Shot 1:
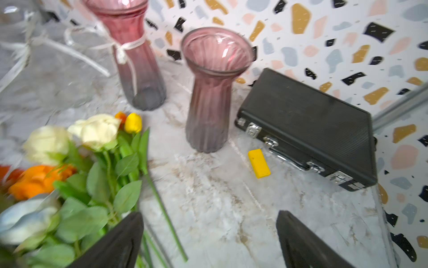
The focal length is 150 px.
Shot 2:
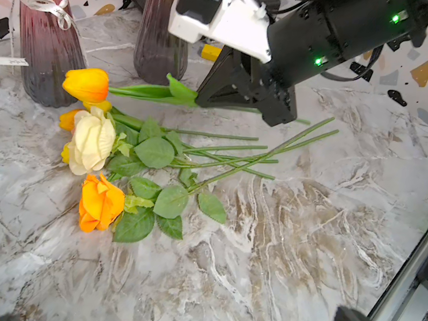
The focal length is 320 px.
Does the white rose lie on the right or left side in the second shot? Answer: left
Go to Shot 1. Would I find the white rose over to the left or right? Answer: left
